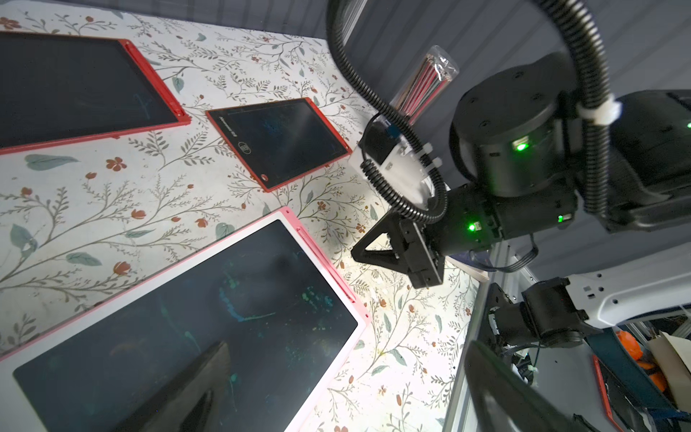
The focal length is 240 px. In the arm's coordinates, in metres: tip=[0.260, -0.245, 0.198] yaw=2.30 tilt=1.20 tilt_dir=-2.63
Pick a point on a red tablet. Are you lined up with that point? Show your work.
Red tablet: pixel (82, 89)
Going straight down, the gripper lands at: (246, 391)
Offset right in the image ≈ -0.244 m
Offset up in the image ≈ 0.251 m
Image right, in the arm's axes = (cos(yaw), sin(yaw)) = (cos(2.30), sin(2.30)) = (-0.666, 0.746)
Image up, in the arm's axes = (-sin(yaw), cos(yaw)) = (-0.746, -0.666)
Move = offset right × image right + offset up × image up = -0.244 × (-0.666, 0.746) + 0.251 × (-0.746, -0.666) = (-0.025, -0.349) m
New position = tip + move = (0.260, -0.245) + (-0.025, -0.349) = (0.235, -0.594) m
Distance to move = √((-0.025)² + (-0.349)²) = 0.350 m
Lined up (within 0.02 m)? 0.350 ≥ 0.02, so no
